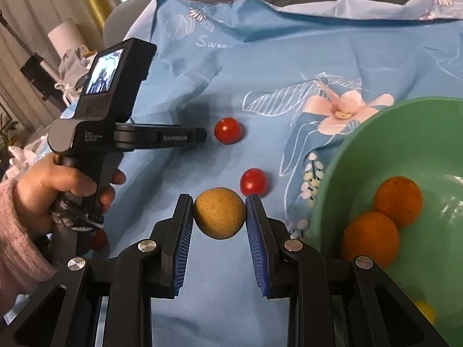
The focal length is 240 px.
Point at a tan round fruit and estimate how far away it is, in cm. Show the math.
Position in the image: (219, 211)
Opposite edges: (200, 193), (238, 231)
Size in pixels = √((238 − 200)² + (231 − 193)²) = 54 px
True size ≈ 2.6 cm
Distance from the camera = focal length × true size / size in pixels = 240 × 2.6 / 54 = 11.6 cm
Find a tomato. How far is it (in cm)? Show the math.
Position in the image: (254, 182)
Opposite edges: (239, 182), (266, 182)
Size in pixels = 266 − 239 = 27 px
True size ≈ 2.5 cm
Distance from the camera = focal length × true size / size in pixels = 240 × 2.5 / 27 = 22.2 cm
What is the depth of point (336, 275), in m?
0.063
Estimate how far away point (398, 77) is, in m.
0.252
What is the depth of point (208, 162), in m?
0.277
